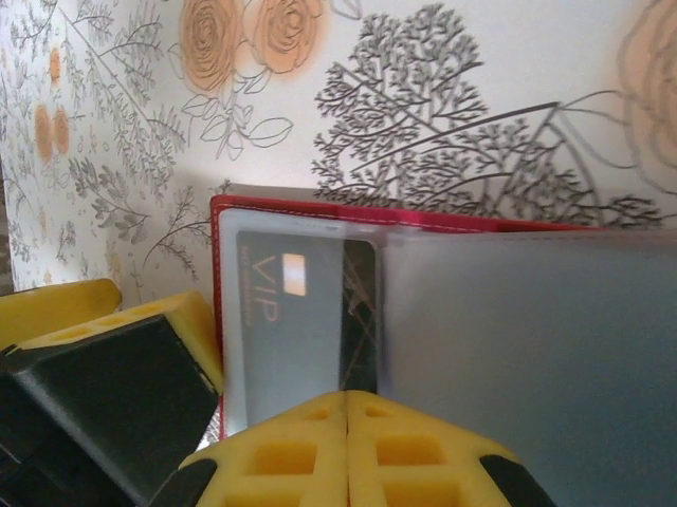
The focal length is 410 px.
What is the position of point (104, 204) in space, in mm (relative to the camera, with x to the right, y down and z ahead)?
(-131, -27, 225)

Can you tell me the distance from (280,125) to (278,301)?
0.053m

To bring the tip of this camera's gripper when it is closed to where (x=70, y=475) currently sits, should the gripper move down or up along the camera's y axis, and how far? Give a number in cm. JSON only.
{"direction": "down", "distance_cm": 2.2}

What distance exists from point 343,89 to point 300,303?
6.0cm

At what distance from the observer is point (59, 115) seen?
0.848 ft

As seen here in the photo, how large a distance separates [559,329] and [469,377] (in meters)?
0.023

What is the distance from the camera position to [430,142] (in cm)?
9.2

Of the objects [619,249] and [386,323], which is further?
[386,323]

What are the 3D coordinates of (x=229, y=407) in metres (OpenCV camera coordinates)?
(-0.041, 0.056, 0.148)

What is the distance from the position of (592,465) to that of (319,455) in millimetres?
52

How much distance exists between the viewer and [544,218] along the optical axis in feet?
0.257

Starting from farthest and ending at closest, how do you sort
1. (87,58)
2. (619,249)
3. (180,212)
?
(87,58) → (180,212) → (619,249)

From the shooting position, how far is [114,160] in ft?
0.686

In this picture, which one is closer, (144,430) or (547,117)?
(547,117)

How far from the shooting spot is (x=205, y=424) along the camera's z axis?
0.430ft

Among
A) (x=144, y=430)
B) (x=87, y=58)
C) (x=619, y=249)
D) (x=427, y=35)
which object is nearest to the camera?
(x=619, y=249)

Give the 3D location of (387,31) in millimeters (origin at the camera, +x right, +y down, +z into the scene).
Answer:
(11, -52, 96)

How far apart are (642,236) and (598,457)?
0.041 m

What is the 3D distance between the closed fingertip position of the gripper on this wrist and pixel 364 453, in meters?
0.029

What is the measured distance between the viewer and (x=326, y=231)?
0.111 meters

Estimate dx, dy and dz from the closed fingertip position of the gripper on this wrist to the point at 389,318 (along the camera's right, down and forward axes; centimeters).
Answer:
(1.1, -2.0, 0.8)

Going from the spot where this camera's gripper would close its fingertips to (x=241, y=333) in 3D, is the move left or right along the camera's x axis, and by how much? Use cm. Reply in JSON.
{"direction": "left", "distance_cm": 3.5}

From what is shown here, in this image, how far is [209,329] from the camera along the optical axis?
0.480 ft

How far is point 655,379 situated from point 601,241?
0.024 metres

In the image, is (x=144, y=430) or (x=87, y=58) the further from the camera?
(x=87, y=58)

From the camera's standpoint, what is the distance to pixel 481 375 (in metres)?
0.088

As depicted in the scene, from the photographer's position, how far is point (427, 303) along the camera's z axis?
0.309 feet
